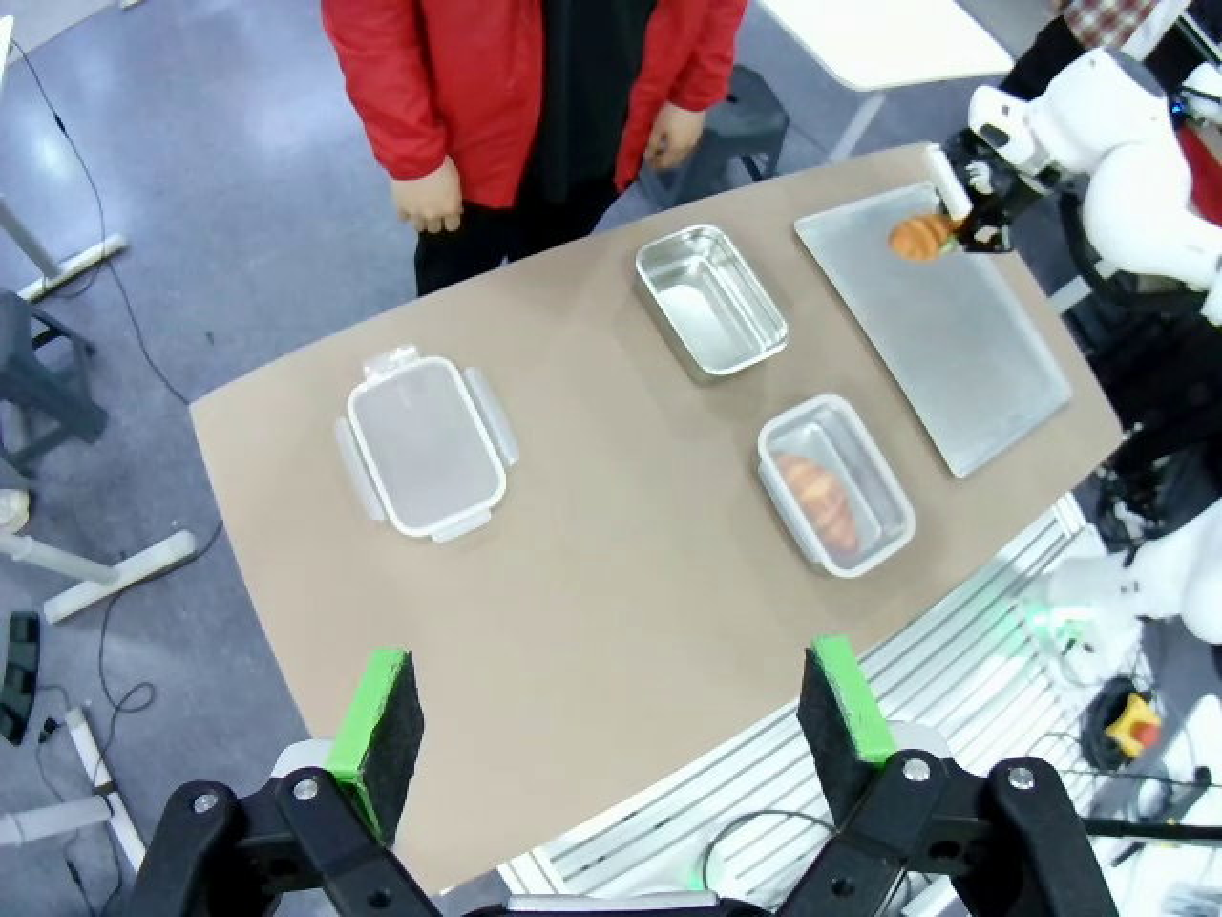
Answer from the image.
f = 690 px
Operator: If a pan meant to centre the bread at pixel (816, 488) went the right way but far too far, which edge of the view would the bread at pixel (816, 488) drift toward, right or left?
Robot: left
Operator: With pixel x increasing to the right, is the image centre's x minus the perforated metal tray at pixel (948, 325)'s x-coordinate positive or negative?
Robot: negative
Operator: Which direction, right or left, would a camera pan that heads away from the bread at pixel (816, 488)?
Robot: left
